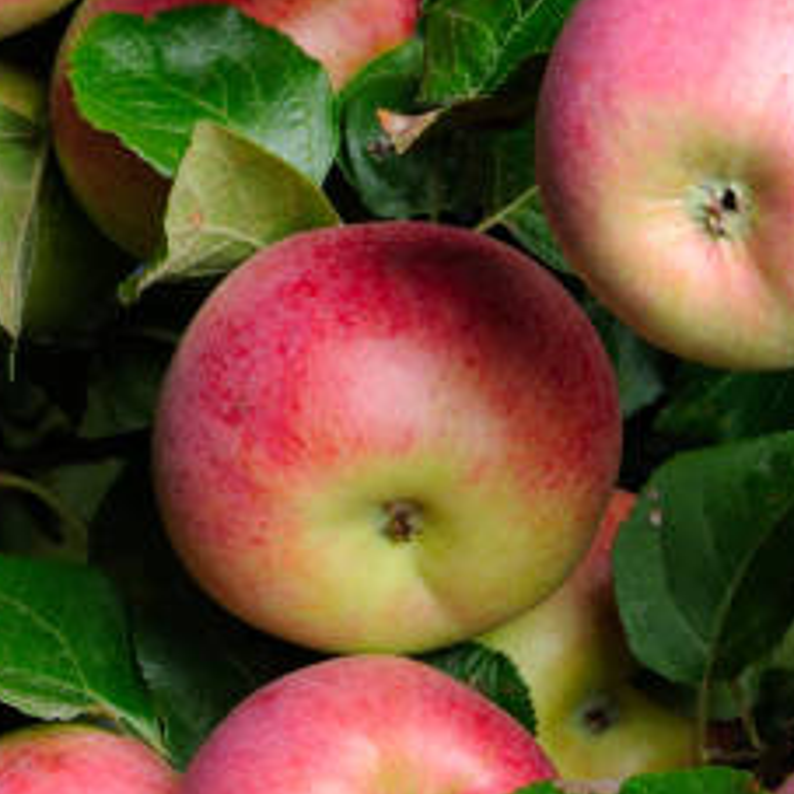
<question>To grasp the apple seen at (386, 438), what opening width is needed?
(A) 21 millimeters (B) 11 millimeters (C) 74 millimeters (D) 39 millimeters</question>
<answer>(C) 74 millimeters</answer>
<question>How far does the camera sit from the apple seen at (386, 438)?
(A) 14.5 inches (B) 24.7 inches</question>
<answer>(B) 24.7 inches</answer>
